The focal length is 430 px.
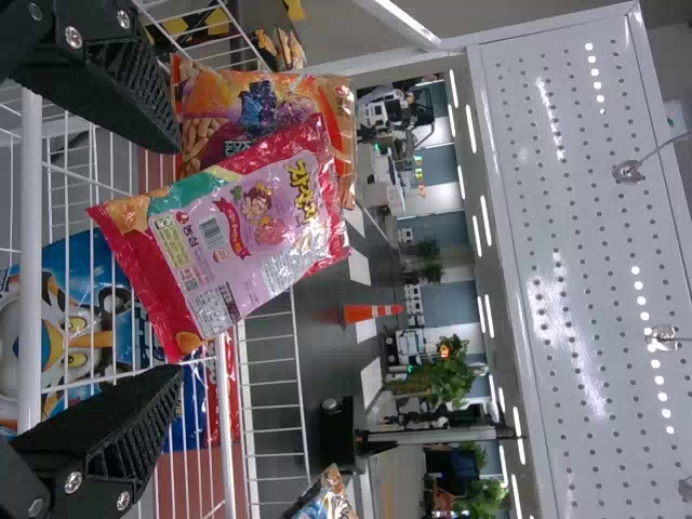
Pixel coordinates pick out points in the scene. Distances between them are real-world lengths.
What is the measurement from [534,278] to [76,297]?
19.24 inches

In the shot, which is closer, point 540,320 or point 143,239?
point 143,239

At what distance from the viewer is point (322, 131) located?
1.495 feet

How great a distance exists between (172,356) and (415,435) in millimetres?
3546

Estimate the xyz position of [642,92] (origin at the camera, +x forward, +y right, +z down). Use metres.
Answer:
(0.453, 0.313, -0.177)

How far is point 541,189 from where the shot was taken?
46.2cm

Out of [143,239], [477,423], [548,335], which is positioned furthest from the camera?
[477,423]

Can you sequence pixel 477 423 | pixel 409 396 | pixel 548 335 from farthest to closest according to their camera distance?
1. pixel 409 396
2. pixel 477 423
3. pixel 548 335

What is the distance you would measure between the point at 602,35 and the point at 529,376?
0.385 meters

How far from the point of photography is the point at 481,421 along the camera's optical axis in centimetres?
375.5

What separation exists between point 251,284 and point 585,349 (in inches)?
13.66

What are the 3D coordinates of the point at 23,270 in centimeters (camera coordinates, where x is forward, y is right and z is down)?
(27.9, -21.6, 0.9)

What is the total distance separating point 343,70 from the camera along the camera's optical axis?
52.2 centimetres

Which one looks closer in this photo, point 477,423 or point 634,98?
point 634,98

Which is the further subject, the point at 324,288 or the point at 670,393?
the point at 324,288

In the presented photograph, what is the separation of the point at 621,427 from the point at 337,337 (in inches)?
150.03

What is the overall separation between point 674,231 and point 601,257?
2.93 inches

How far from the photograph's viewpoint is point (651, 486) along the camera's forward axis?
0.406 meters

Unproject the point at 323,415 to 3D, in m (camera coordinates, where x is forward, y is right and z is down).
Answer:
(3.376, -0.214, 1.263)

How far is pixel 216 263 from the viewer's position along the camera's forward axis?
40.5 centimetres

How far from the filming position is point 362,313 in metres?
4.684

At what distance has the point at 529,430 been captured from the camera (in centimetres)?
43.4

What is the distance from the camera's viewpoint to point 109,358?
46.2 cm
